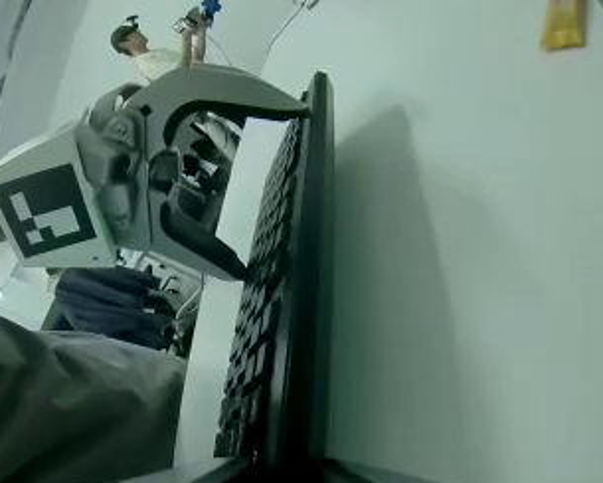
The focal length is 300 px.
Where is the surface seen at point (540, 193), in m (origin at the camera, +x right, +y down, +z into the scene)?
(0.101, -0.025, 0.112)

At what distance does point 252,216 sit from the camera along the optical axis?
14.70 inches

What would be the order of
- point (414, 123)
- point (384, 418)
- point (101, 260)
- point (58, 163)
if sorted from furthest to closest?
point (414, 123) > point (101, 260) > point (58, 163) > point (384, 418)

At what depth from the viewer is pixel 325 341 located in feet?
0.355

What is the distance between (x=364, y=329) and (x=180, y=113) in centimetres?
16.0

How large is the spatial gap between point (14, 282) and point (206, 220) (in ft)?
9.178

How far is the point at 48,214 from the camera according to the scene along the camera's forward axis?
0.140 m

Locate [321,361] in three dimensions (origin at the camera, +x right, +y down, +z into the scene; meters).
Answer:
(0.008, 0.044, 0.104)

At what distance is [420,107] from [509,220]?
13.7 centimetres

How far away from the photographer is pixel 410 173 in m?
0.182

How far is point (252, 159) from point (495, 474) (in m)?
0.534

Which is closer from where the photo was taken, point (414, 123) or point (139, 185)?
point (139, 185)

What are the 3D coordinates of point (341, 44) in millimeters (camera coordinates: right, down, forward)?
(66, -330, 477)

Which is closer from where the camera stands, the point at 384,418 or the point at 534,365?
the point at 534,365

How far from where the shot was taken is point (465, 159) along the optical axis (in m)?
0.155

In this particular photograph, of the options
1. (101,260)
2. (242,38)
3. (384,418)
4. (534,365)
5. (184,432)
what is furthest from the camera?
(242,38)

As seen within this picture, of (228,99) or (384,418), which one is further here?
(228,99)

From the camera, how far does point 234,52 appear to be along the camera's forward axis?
265.0cm

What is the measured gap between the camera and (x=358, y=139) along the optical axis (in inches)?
10.22

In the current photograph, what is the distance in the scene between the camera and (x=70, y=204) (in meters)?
0.144

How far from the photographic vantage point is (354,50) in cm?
40.7

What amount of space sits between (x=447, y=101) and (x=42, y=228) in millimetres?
266

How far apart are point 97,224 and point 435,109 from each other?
0.229m
